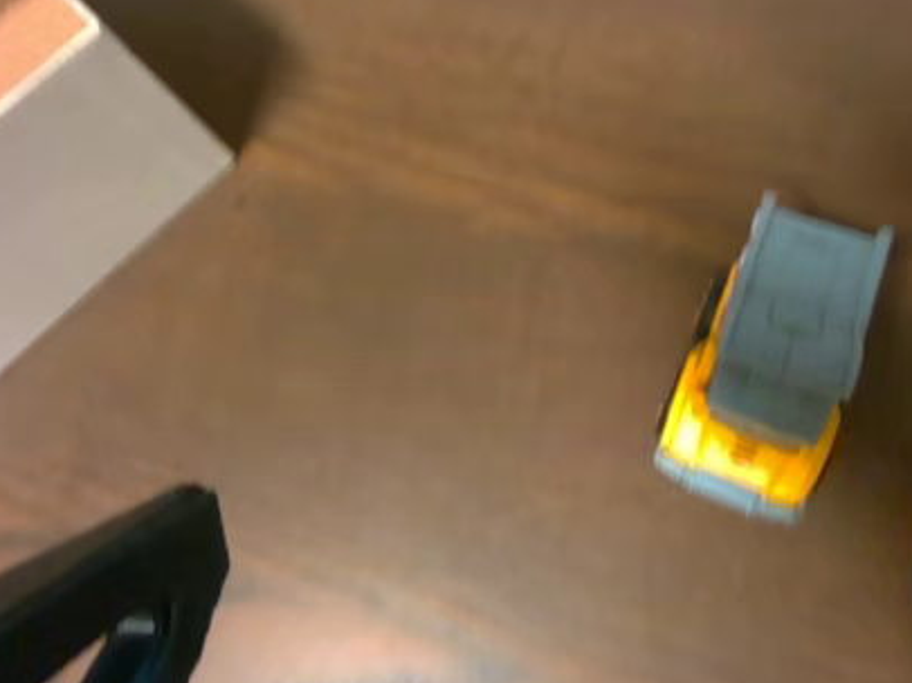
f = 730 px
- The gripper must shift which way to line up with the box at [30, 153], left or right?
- left
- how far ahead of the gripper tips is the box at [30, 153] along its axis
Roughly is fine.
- 20 centimetres
